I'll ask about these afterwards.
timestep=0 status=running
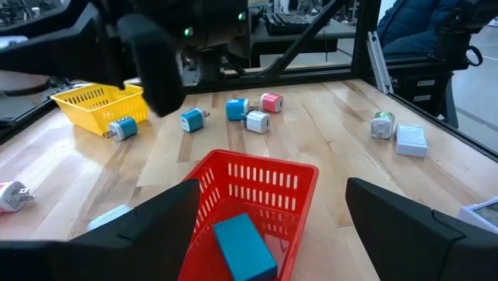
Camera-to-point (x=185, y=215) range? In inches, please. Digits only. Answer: 3.5
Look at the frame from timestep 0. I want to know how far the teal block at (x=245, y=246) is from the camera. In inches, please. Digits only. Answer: 8.2
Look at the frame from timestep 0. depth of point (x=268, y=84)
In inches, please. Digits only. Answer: 23.6
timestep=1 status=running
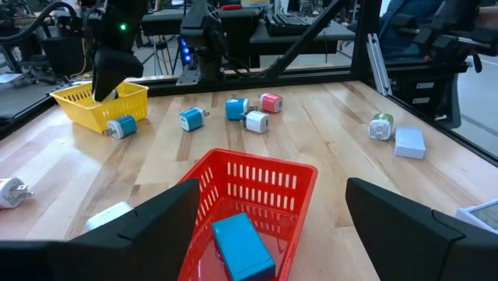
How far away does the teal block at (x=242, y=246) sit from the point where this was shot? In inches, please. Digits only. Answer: 8.2
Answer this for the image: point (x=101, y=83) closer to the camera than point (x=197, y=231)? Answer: No.
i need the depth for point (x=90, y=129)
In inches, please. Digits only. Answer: 17.5
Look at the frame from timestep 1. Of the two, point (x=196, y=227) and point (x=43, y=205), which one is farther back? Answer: point (x=43, y=205)
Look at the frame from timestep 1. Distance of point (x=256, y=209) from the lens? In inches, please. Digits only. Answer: 10.5
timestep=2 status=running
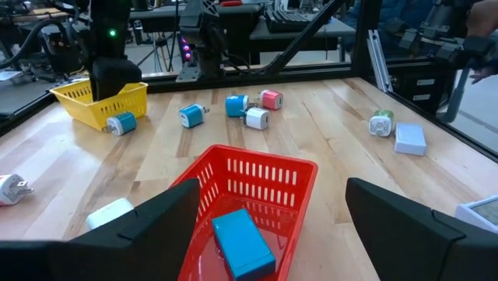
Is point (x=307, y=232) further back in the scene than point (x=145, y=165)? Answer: No.
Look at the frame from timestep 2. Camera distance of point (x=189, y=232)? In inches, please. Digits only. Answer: 3.7
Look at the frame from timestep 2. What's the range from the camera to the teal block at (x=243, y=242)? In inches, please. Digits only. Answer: 8.2
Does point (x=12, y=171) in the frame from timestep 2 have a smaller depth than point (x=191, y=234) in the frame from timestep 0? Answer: No.
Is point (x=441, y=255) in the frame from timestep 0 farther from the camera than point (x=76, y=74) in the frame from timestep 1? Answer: No.
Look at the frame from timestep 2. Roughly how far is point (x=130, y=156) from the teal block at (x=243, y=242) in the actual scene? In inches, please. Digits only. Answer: 9.3
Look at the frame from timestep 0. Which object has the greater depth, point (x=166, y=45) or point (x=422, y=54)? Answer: point (x=422, y=54)
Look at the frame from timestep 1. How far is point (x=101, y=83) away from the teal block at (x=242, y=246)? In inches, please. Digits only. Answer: 14.8
